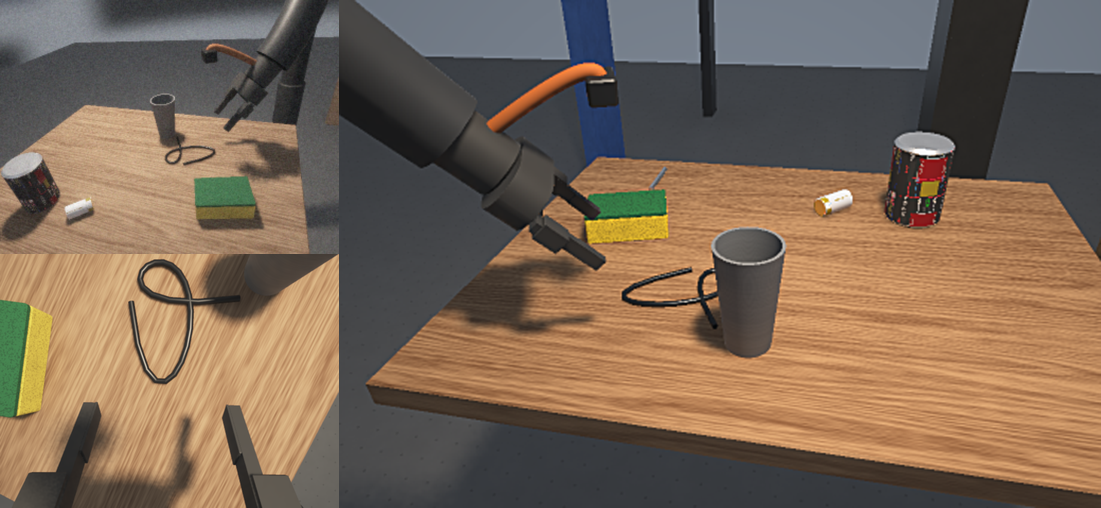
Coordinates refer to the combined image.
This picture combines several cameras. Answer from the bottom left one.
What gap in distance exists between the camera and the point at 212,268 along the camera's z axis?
222 millimetres

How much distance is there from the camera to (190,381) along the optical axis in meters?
0.225

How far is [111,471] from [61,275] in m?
0.219

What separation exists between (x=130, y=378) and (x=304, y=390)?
182 millimetres

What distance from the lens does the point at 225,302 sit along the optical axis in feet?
0.728

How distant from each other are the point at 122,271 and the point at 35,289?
9.7 cm

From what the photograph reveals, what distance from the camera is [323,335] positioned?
0.217 meters

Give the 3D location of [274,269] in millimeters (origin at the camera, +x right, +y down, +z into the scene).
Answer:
(82, -87, 166)

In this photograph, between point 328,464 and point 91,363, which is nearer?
point 91,363

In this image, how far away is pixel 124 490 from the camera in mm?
231

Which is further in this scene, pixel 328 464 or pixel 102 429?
pixel 328 464

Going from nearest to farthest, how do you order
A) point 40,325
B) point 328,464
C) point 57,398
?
point 40,325 → point 57,398 → point 328,464

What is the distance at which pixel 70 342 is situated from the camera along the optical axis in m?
0.232

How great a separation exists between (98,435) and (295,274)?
0.234 metres

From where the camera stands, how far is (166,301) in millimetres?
220

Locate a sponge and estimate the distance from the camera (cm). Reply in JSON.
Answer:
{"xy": [22, 357], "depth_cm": 19.5}

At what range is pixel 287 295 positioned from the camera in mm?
219

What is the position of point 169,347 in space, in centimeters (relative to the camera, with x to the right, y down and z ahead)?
(0.0, -3.5, 22.6)
